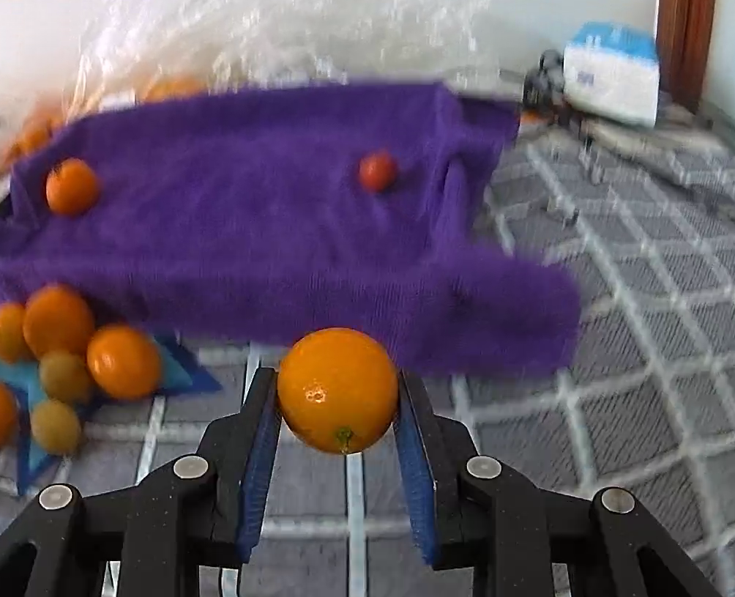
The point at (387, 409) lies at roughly 10.7 cm from the camera.
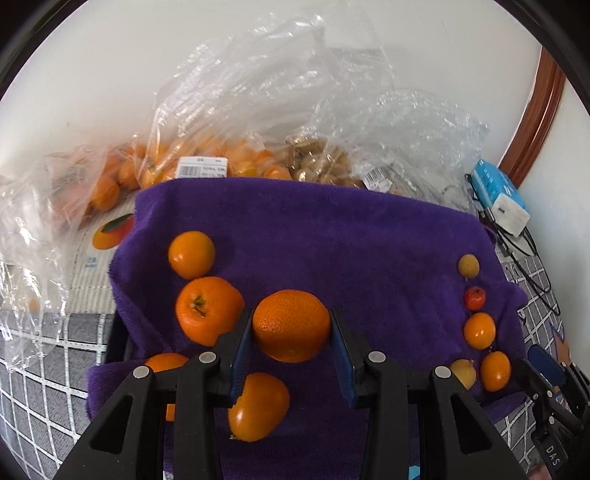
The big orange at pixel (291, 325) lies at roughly 9.8 cm from the camera.
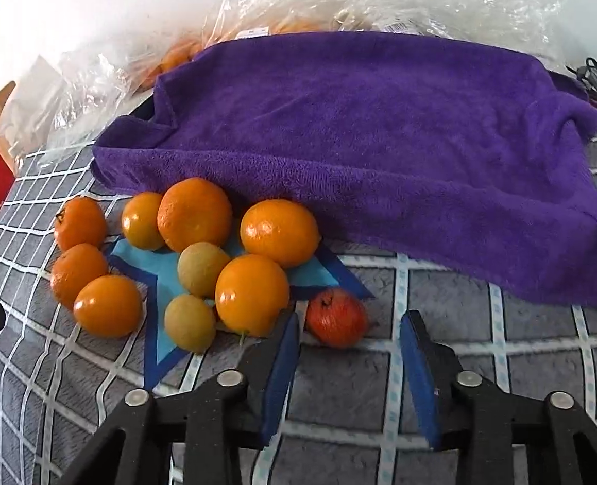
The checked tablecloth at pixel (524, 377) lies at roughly 9.2 cm from the camera.
